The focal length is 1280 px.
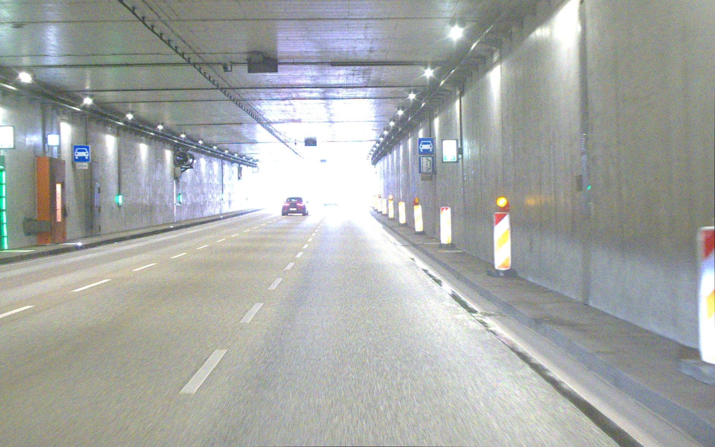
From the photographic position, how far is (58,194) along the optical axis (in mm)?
38715

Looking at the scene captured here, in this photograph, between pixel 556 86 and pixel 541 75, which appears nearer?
pixel 556 86

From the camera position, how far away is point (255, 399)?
982cm

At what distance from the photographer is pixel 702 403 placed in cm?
897

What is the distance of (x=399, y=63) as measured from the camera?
35177 millimetres

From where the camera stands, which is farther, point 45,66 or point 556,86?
point 45,66

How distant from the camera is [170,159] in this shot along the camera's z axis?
212 feet

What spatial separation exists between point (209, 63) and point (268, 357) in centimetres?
2271

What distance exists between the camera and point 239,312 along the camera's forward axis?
1736 centimetres

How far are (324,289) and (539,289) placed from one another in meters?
3.88

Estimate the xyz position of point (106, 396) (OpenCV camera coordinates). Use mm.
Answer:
(-1983, 1404, 10188)

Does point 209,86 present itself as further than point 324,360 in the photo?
Yes

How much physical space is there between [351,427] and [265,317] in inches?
324

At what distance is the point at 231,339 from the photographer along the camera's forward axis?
1423 centimetres

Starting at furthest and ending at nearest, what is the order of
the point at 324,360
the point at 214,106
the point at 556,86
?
the point at 214,106 > the point at 556,86 > the point at 324,360

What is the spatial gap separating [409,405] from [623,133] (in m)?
6.46

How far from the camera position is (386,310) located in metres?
17.5

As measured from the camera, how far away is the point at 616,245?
616 inches

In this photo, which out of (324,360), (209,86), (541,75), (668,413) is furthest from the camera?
(209,86)

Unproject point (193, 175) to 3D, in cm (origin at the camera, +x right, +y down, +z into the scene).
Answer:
(-935, -248, 7383)

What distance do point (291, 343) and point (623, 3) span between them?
218 inches

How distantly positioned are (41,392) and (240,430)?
2445 mm

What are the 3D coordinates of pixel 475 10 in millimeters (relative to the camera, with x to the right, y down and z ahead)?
(2334, -4000, 24725)
